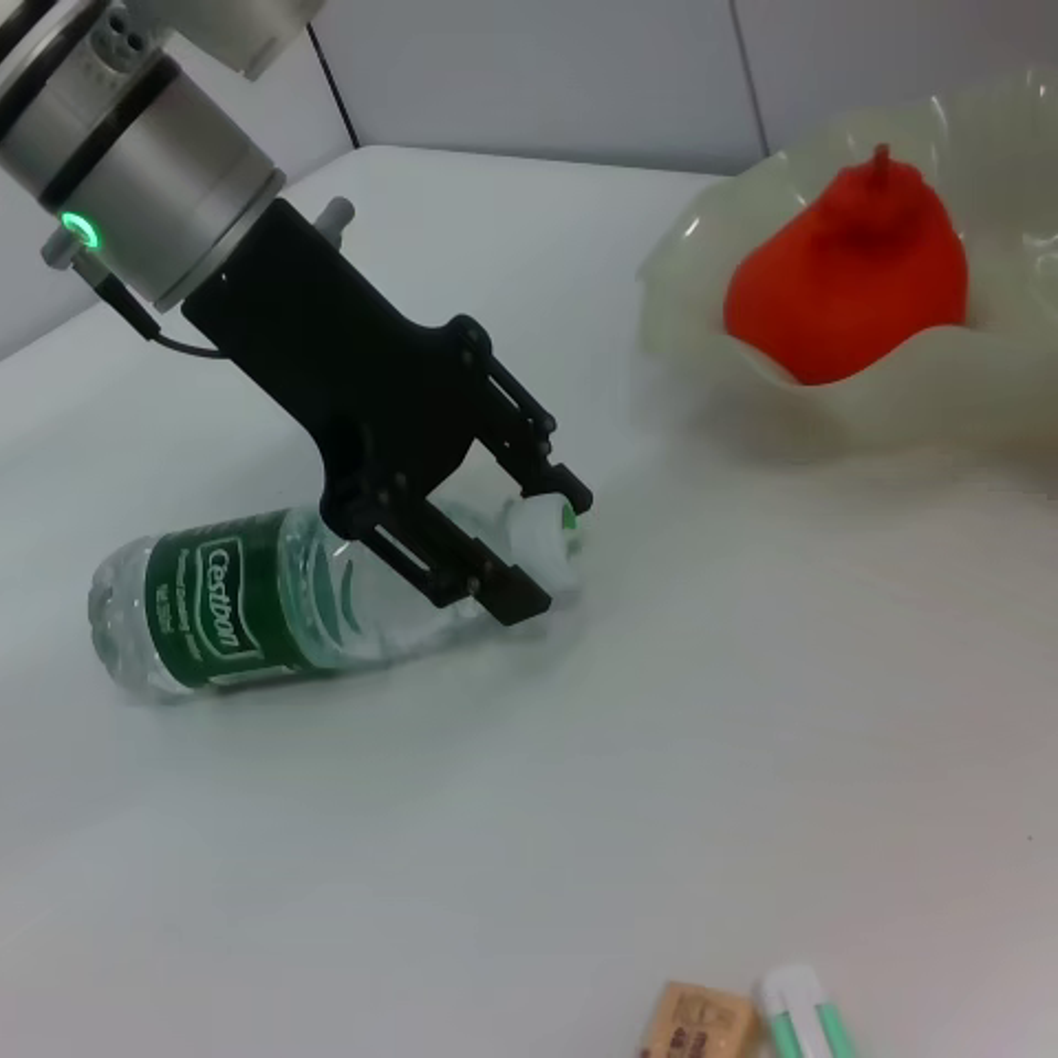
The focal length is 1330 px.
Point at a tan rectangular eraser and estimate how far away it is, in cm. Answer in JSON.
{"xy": [702, 1023], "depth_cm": 30.3}
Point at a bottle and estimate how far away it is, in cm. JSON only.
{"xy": [267, 596], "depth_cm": 44.7}
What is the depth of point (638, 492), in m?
0.507
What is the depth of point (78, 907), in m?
0.436
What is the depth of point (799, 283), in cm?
48.2
